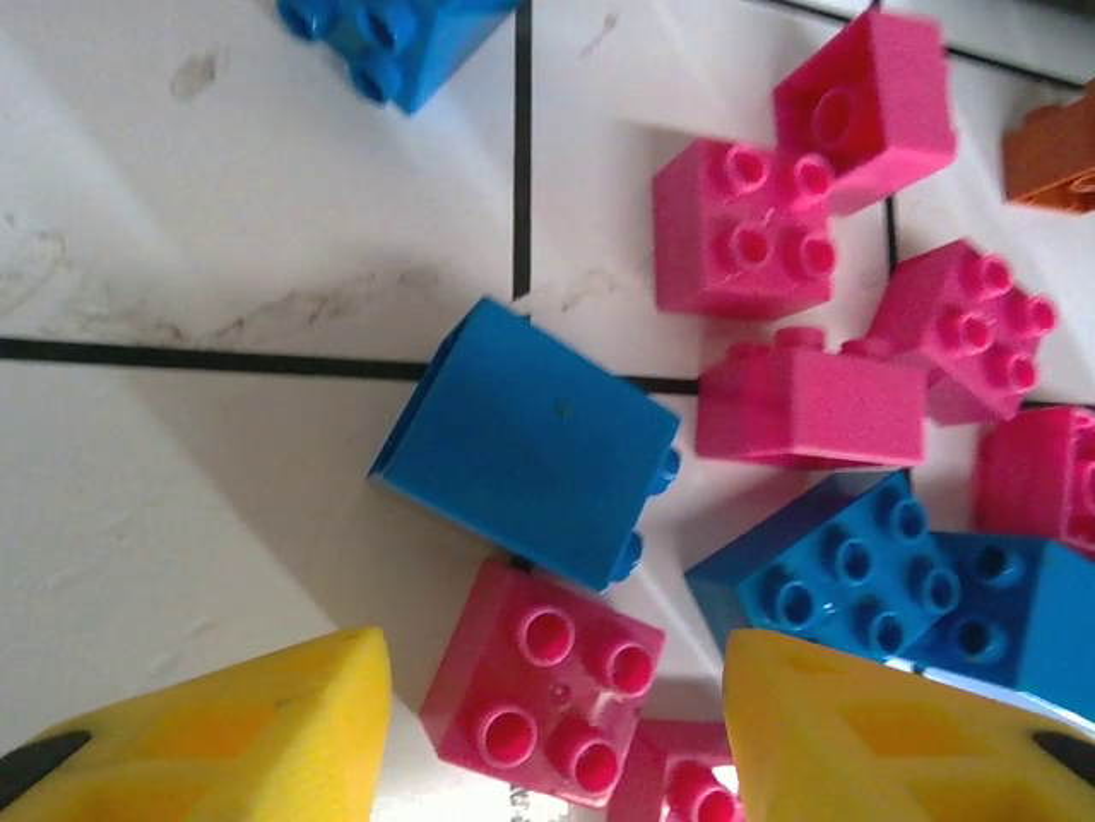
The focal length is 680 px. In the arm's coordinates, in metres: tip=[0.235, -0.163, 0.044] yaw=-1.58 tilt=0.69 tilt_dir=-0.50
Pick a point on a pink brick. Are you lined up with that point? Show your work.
Pink brick: at (543, 687)
Where the gripper would land if it went straight down: (516, 639)
Offset right in the image ~ 0.005 m
Offset up in the image ~ -0.008 m
Image right, in the arm's axes = (cos(yaw), sin(yaw)) = (cos(-1.58), sin(-1.58)) = (-0.009, -1.000)
Image up, in the arm's axes = (-sin(yaw), cos(yaw)) = (1.000, -0.009)
Move = offset right * image right + offset up * image up = 0.005 * (-0.009, -1.000) + (-0.008) * (1.000, -0.009) = (-0.008, -0.005) m
New position = tip + move = (0.235, -0.163) + (-0.008, -0.005) = (0.227, -0.168) m
Length of the move = sqrt((-0.008)**2 + (-0.005)**2) = 0.009 m
Lined up (within 0.02 m)? 0.009 < 0.02, so yes
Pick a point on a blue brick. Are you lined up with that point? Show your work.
Blue brick: at (522, 435)
Where the gripper would land if it went straight down: (516, 639)
Offset right in the image ~ -0.003 m
Offset up in the image ~ 0.032 m
Image right, in the arm's axes = (cos(yaw), sin(yaw)) = (cos(-1.58), sin(-1.58)) = (-0.009, -1.000)
Image up, in the arm's axes = (-sin(yaw), cos(yaw)) = (1.000, -0.009)
Move = offset right * image right + offset up * image up = -0.003 * (-0.009, -1.000) + 0.032 * (1.000, -0.009) = (0.032, 0.003) m
New position = tip + move = (0.235, -0.163) + (0.032, 0.003) = (0.267, -0.160) m
Length of the move = sqrt(0.032**2 + 0.003**2) = 0.032 m
Lined up (within 0.02 m)? 0.032 >= 0.02, so no
